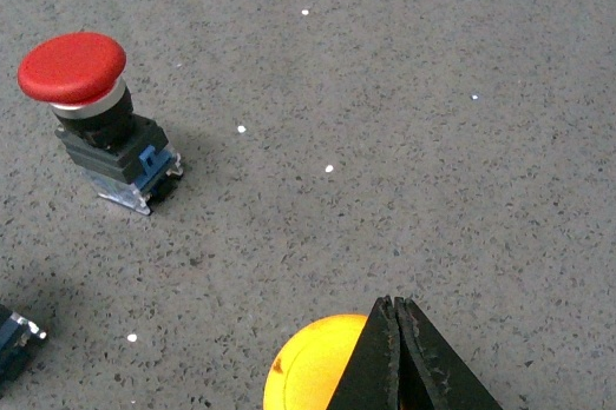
Prompt: Which way would a fan aimed from the red-capped button at (72,68) at the yellow cap at (306,372) push the air, right or left as seen by the camera?
Response: right

Prompt: Which half of a mirrored copy of this photo contains the red-capped button at (72,68), right or left?
Response: right

